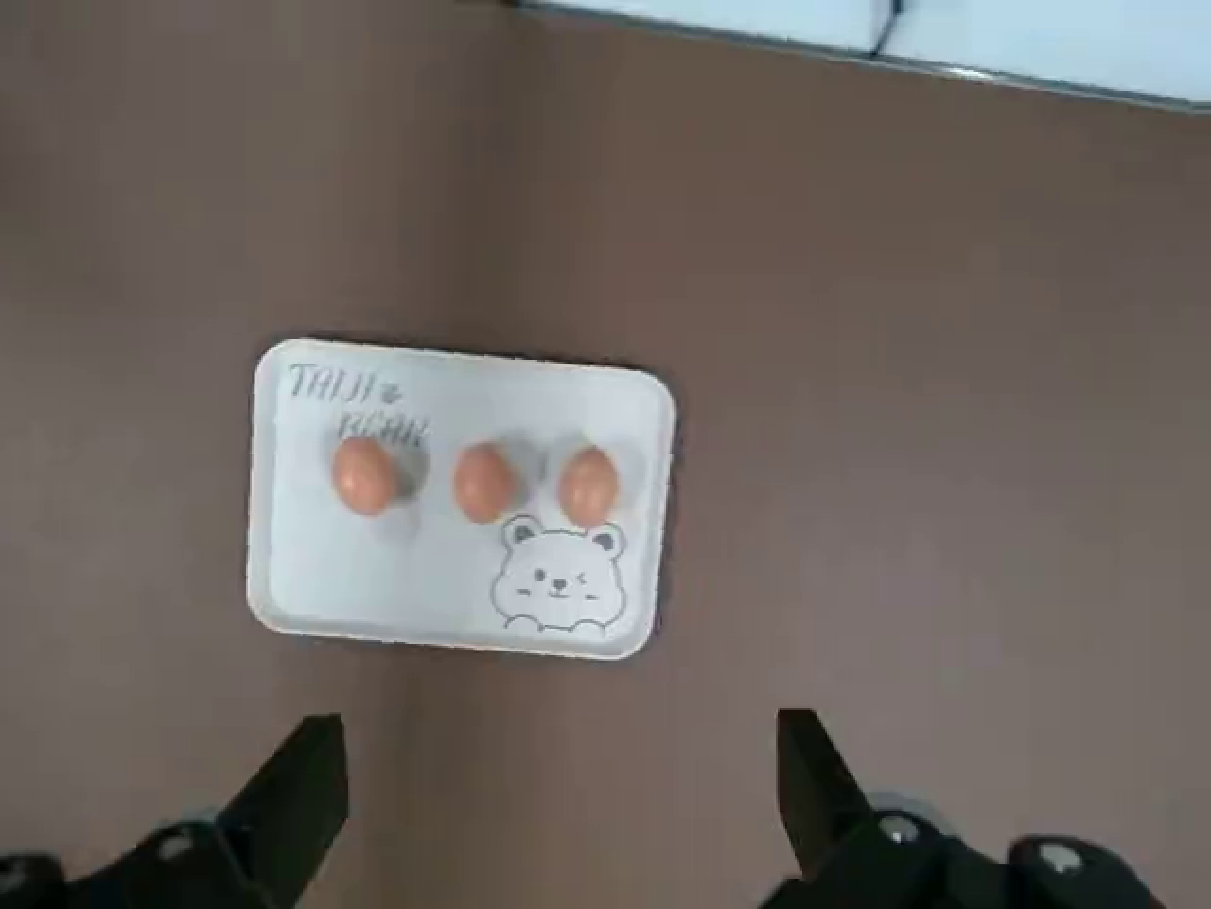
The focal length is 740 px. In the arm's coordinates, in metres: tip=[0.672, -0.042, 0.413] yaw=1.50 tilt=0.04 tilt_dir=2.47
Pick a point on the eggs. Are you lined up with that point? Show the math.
Eggs: pixel (485, 481)
Spot straight below the gripper: (586, 492)
Gap right in the picture ~ -0.072 m
Gap up in the picture ~ 0.008 m
Picture right, in the arm's axes = (cos(yaw), sin(yaw)) = (cos(1.50), sin(1.50)) = (0.071, 0.997)
Picture up, in the arm's axes = (-sin(yaw), cos(yaw)) = (-0.997, 0.071)
Move = gap right * picture right + gap up * picture up = -0.072 * (0.071, 0.997) + 0.008 * (-0.997, 0.071) = (-0.013, -0.071) m
Target = tip + move = (0.672, -0.042) + (-0.013, -0.071) = (0.659, -0.113) m
Distance to move = sqrt((-0.013)**2 + (-0.071)**2) = 0.072 m
Lined up (within 0.02 m)? 0.072 >= 0.02, so no
